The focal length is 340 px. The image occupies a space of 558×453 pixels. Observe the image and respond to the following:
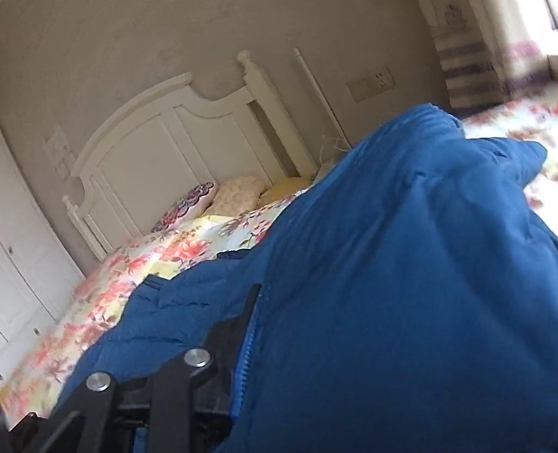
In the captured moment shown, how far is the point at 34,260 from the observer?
6.619ft

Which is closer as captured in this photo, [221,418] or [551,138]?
[221,418]

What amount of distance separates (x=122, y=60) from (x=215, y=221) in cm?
123.3

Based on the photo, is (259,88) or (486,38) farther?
(259,88)

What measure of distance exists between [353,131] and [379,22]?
0.459 m

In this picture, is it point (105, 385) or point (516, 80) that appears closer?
point (105, 385)

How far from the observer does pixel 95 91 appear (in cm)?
154.7

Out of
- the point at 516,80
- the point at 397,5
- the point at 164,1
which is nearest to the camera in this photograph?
the point at 516,80

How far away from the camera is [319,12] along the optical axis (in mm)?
1100

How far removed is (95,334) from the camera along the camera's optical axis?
470mm

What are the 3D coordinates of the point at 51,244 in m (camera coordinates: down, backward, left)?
(0.153, -2.189, 1.767)

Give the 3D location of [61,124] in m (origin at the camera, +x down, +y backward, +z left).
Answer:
(-0.616, -1.727, 1.380)

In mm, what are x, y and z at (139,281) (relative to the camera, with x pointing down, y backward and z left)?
(103, -587, 261)

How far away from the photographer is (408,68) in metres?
1.117

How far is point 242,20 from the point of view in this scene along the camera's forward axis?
3.903ft

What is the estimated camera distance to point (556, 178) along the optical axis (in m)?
0.252

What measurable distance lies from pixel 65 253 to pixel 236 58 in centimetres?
201.4

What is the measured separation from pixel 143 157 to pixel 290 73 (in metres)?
0.851

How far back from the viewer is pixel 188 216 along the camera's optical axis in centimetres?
120.0

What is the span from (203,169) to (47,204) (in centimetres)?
150.3

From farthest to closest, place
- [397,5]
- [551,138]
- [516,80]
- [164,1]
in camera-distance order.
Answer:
1. [164,1]
2. [397,5]
3. [516,80]
4. [551,138]

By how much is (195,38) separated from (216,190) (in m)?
0.680

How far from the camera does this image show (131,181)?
1686 millimetres
